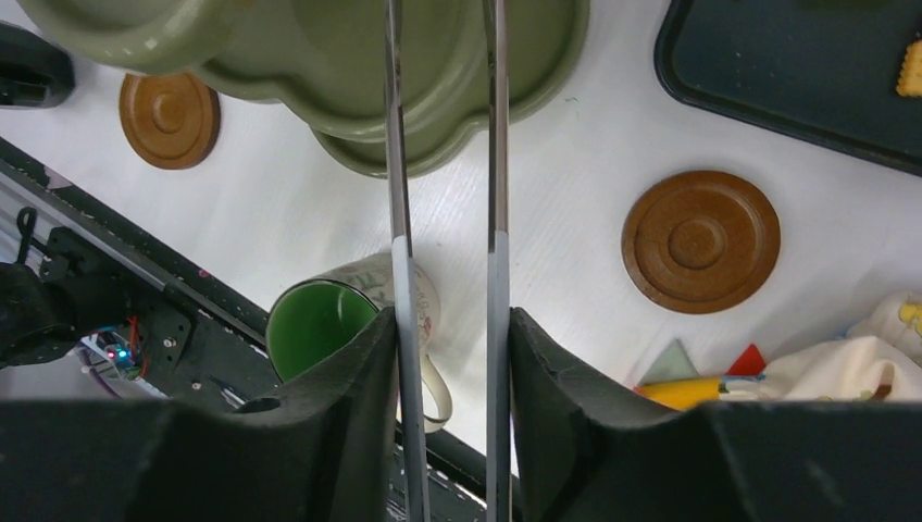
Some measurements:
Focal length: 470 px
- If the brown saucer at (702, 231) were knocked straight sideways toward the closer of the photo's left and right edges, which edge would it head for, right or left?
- right
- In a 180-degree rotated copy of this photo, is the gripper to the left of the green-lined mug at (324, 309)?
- yes
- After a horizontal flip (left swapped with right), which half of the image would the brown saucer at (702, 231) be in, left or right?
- left
